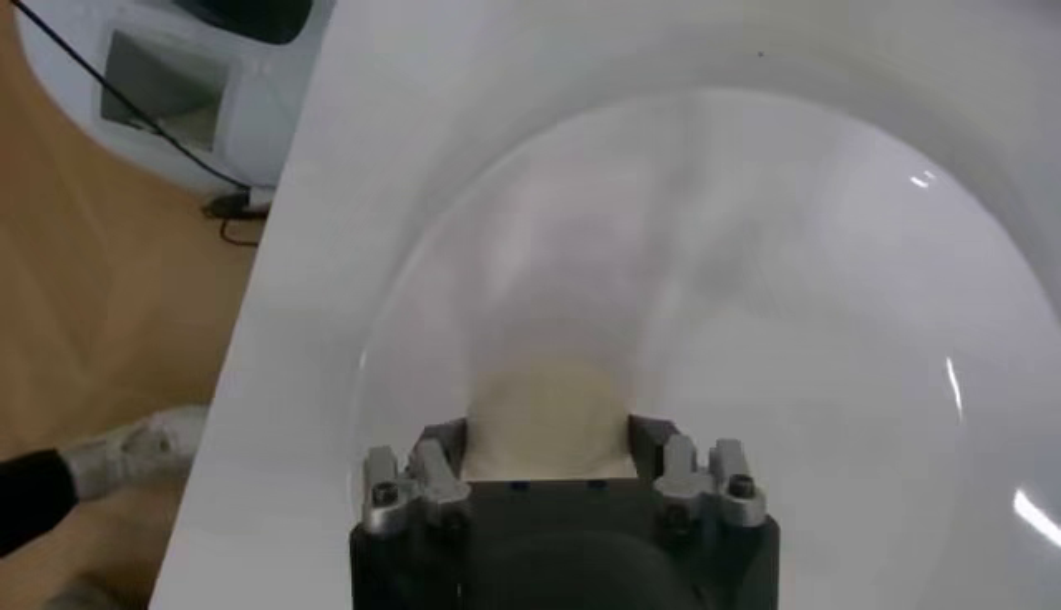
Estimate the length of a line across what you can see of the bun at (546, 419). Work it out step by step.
Actual span: about 6.7 cm
Edges: (468, 419), (627, 419)
Span in pixels = 627 - 468 = 159 px
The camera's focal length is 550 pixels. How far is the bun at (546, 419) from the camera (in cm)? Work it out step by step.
Distance from the camera = focal length * actual span / span in pixels = 550 * 6.7 / 159 = 23.2 cm
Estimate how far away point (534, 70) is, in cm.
26.0
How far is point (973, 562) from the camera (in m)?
0.26
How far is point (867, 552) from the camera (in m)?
0.26
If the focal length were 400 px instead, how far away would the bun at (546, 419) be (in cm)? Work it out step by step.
Distance from the camera = focal length * actual span / span in pixels = 400 * 6.7 / 159 = 16.9 cm
